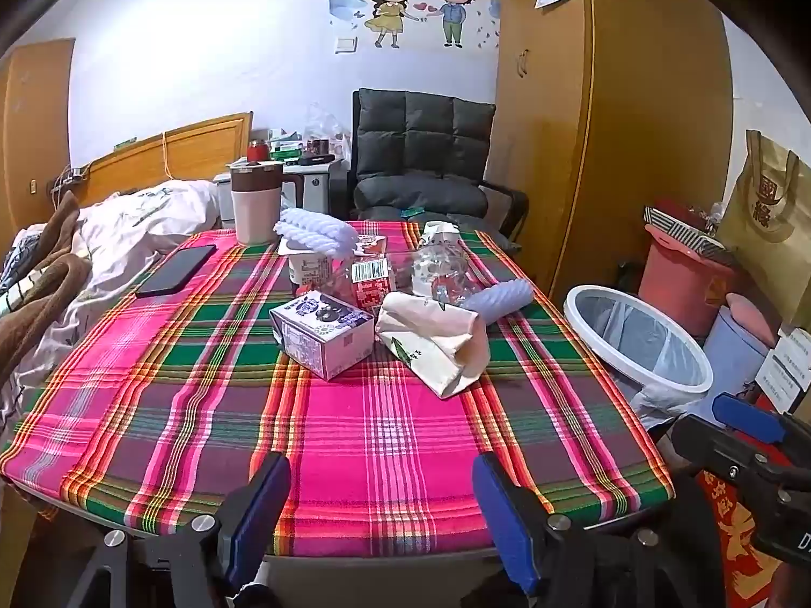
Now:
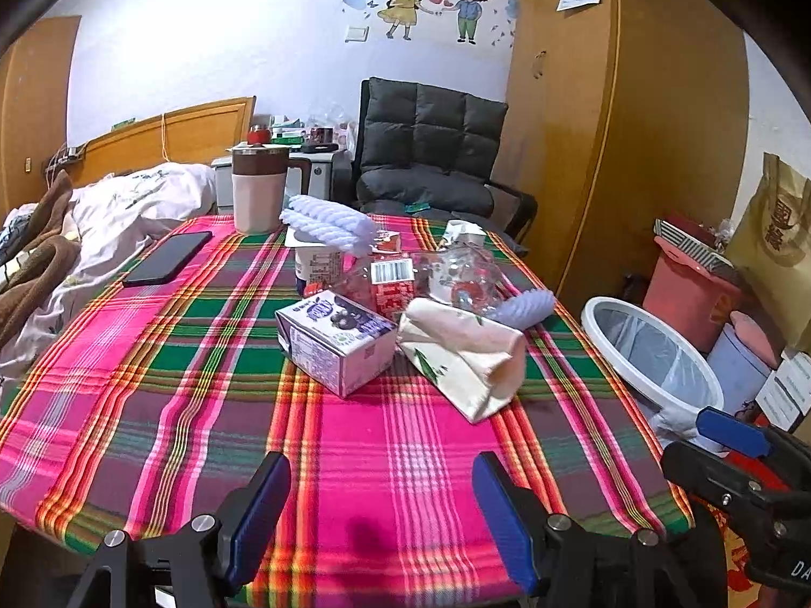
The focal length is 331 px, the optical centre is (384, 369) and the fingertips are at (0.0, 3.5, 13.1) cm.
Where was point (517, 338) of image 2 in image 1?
[474, 319]
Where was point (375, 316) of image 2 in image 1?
[354, 309]
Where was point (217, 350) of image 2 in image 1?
[221, 347]
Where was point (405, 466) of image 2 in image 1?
[379, 435]
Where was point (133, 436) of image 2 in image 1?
[149, 419]
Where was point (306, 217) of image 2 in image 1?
[296, 227]
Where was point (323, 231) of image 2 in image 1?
[310, 239]
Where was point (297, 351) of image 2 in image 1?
[288, 342]
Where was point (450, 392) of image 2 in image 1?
[422, 372]
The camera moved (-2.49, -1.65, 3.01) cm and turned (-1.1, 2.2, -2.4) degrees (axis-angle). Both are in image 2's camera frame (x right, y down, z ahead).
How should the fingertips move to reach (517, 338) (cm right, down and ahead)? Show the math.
Same point in image 1: (474, 319)
Lens distortion: too large to triangulate
Estimated depth ~ 18.5 cm
Right of the camera ~ 7.9 cm
Down from the camera ~ -1.9 cm
From the fingertips = (right, down, depth) - fingertips = (7.9, -1.9, 18.5) - (0.0, 3.5, 13.1) = (7.9, -5.4, 5.4) cm
Between the fingers? no
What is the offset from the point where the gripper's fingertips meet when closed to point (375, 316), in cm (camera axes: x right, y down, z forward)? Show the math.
Same point in image 1: (354, 309)
Lens distortion: small
With the camera's turn undone = (354, 309) rotated by (1.1, -2.2, 2.4) degrees = (344, 301)
Disparity in x = 344 - 375 = -31 px
Pixels from centre = 344 - 384 = -40 px
Depth = (focal length * move right - pixels from centre * move ahead) / disparity = (331 * (-2.49) - (-40) * 3.01) / (-31) = (-824.19 - (-120.4)) / (-31) = -703.79 / (-31) = 22.7 cm
Right of the camera = (x - centre x) * depth / focal length = (375 - 384) * 22.7 / 331 = -0.6 cm
Down from the camera = (y - centre y) * depth / focal length = (316 - 369) * 22.7 / 331 = -3.6 cm
From the fingertips = (right, down, depth) - fingertips = (-0.6, -3.6, 22.7) - (0.0, 3.5, 13.1) = (-0.6, -7.1, 9.6) cm
Between the fingers? no
